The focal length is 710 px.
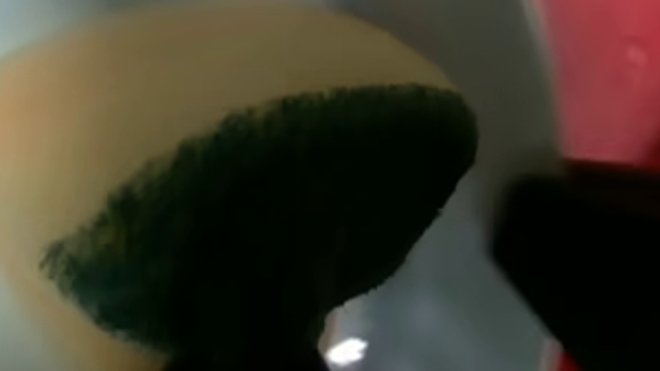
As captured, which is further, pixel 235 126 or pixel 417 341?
pixel 417 341

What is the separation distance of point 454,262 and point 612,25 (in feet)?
0.181

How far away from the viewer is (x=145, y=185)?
0.257ft

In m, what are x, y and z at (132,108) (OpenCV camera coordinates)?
(-0.023, -0.009, 0.079)

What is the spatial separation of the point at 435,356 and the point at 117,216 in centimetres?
6.6

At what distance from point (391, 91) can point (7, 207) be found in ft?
0.156

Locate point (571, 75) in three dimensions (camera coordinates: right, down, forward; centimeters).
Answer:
(4.3, -2.0, 13.4)

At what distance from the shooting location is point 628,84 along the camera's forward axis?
14.2 centimetres

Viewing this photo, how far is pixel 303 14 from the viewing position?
96mm

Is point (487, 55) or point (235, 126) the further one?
point (487, 55)

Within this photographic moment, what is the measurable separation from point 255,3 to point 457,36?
1.30 inches

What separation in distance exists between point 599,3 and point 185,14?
81 millimetres

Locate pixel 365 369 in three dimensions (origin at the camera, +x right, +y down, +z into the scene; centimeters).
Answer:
(0.5, 3.0, 12.4)

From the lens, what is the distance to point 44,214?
7.9 cm

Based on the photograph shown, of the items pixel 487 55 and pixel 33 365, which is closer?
pixel 33 365

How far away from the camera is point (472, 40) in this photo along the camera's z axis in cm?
11.1

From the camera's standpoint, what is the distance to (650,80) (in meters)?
0.146

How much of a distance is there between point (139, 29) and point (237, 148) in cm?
2.1

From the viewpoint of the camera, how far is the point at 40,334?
8.9 cm

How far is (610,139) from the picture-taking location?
145 mm

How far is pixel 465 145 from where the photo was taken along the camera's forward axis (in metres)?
0.094
